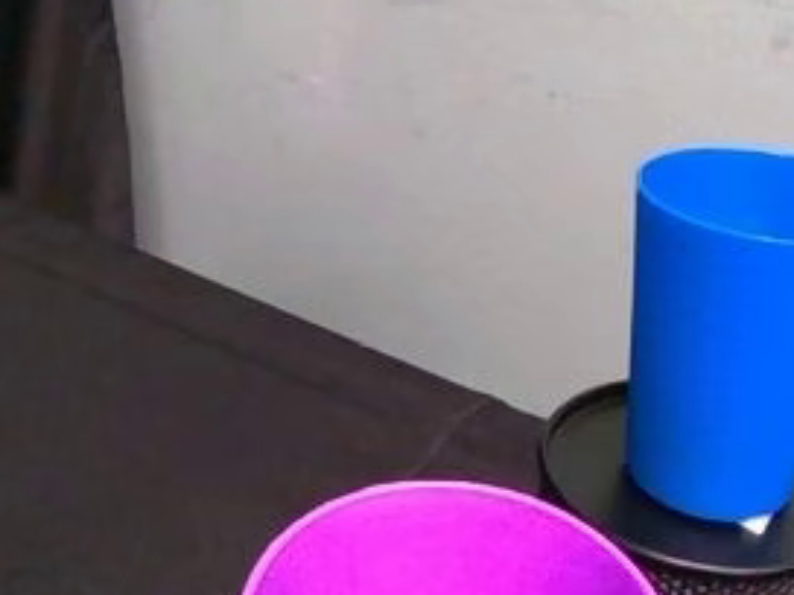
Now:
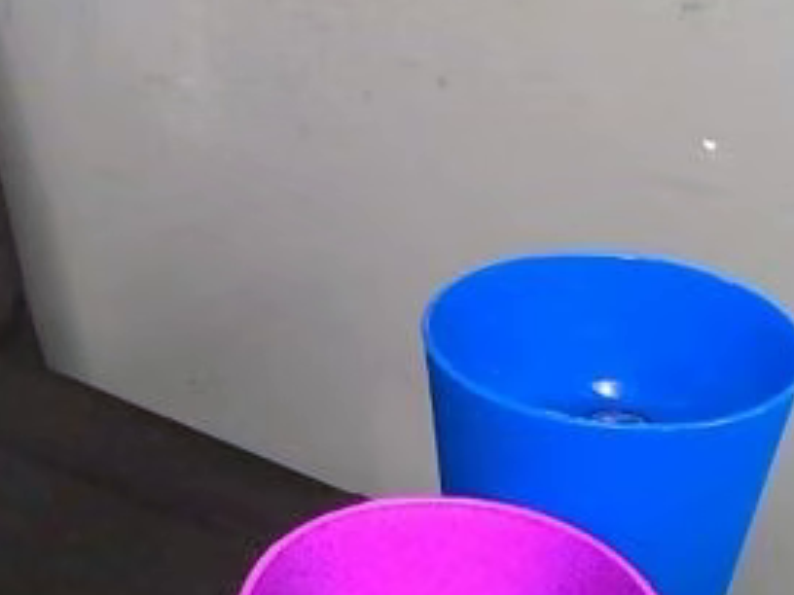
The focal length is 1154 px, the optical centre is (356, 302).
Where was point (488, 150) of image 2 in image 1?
[587, 157]
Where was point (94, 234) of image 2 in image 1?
[202, 215]
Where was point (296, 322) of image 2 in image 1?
[384, 306]
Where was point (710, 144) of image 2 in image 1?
hidden
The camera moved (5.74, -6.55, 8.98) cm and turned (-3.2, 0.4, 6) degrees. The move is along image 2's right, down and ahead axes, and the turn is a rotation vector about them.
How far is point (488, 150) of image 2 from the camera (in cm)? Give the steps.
Same point in image 1: (587, 157)
Lens distortion: small
Without the rotation = (587, 157) rotated by (3.2, -0.4, -6) degrees = (561, 68)
Parallax in y = 68 - 150 = -82 px
Pixels from centre = 68 - 302 = -234 px
Depth = (focal length * move down - pixels from centre * move ahead) / parallax = (1154 * (-6.55) - (-234) * 8.98) / (-82) = (-7558.7 - (-2101.32)) / (-82) = -5457.38 / (-82) = 66.6 cm
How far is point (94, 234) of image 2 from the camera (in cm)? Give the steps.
Same point in image 1: (202, 215)
Lens distortion: small
Without the rotation = (202, 215) rotated by (3.2, -0.4, -6) degrees = (181, 167)
Parallax in x = 181 - 94 = 87 px
Pixels from centre = 181 - 356 = -175 px
Depth = (focal length * move right - pixels from centre * move ahead) / parallax = (1154 * 5.74 - (-175) * 8.98) / 87 = (6623.96 - (-1571.5)) / 87 = 8195.46 / 87 = 94.2 cm
